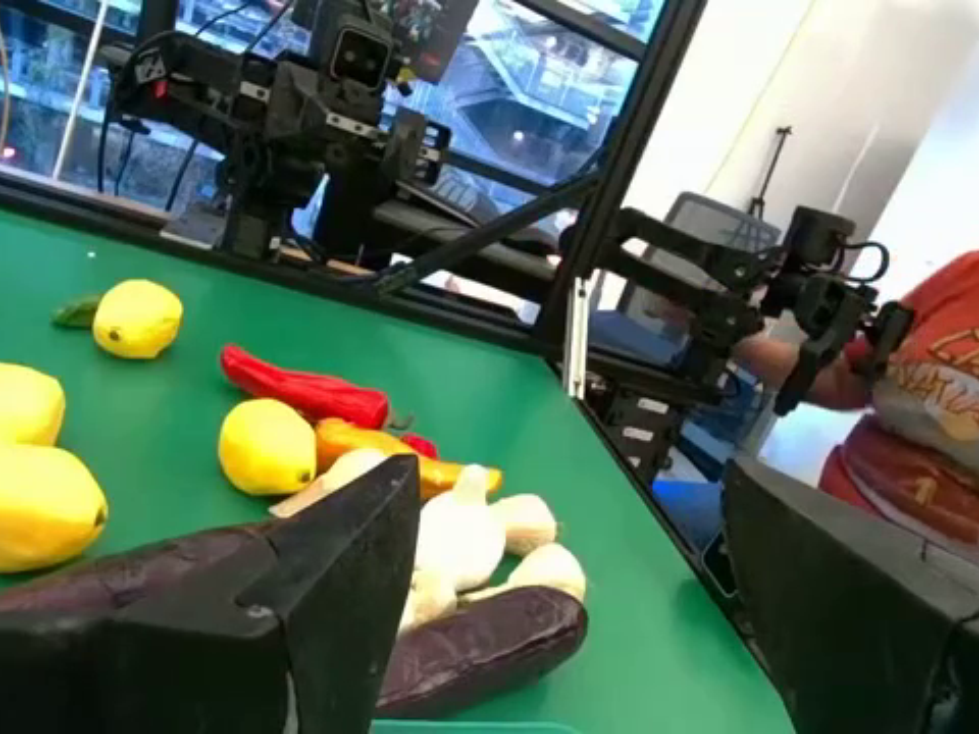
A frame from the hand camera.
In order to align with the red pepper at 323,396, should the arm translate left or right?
Easy: left.
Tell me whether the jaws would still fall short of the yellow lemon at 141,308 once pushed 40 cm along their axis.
No
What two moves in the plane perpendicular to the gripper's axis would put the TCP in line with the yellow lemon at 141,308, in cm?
Go 26.6 cm to the left and 5.6 cm down.
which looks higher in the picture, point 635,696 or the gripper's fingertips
In the picture, the gripper's fingertips appear higher than point 635,696.
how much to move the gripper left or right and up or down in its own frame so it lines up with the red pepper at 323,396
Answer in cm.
In the tool frame, pointing the fingers straight at the red pepper at 323,396 calls for a shift of 14.3 cm to the left and 11.6 cm down.
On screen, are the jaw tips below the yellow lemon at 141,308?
Yes.
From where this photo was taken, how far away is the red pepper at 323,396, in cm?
Roughly 46.2 cm from the viewpoint.
